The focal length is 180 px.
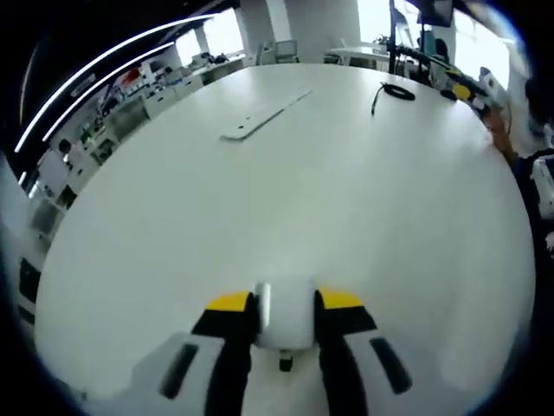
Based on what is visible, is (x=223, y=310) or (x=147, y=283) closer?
(x=223, y=310)

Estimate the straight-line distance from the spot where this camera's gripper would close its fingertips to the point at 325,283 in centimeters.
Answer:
3.8

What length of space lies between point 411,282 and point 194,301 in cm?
18.3

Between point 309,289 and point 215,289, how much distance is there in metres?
0.08

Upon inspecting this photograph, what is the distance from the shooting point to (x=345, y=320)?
0.232ft

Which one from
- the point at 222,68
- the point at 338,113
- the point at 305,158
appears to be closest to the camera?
the point at 305,158

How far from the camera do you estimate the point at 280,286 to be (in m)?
0.10

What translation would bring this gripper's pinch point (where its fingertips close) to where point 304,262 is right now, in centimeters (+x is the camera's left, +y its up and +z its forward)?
(-2.2, 0.7, 1.6)

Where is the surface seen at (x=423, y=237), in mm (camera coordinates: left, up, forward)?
(-133, -28, 129)

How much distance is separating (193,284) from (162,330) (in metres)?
0.06

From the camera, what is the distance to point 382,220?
0.15 metres

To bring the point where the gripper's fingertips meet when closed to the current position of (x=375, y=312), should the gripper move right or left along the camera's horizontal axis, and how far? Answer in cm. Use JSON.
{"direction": "right", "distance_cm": 7.2}

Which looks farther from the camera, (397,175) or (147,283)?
(397,175)

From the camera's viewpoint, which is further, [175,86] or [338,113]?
[175,86]

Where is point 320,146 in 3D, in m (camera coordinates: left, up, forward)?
(-0.054, 0.081, 0.229)

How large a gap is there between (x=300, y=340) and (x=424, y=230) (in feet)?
0.48

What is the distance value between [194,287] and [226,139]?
9.15 inches

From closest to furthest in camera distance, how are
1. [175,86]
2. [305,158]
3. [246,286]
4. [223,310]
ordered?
[223,310], [246,286], [305,158], [175,86]

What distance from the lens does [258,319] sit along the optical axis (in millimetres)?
88

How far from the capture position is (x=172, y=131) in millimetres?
382

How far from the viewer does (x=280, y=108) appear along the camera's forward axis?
1.064 feet

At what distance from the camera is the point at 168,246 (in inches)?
6.66

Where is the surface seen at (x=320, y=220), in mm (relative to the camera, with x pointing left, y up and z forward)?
(-36, -12, 161)

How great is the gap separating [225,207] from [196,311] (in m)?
0.11

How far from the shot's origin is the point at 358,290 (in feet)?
0.39

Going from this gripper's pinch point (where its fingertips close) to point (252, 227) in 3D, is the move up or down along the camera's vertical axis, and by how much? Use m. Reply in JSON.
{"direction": "up", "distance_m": 0.032}

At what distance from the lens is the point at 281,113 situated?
314 mm
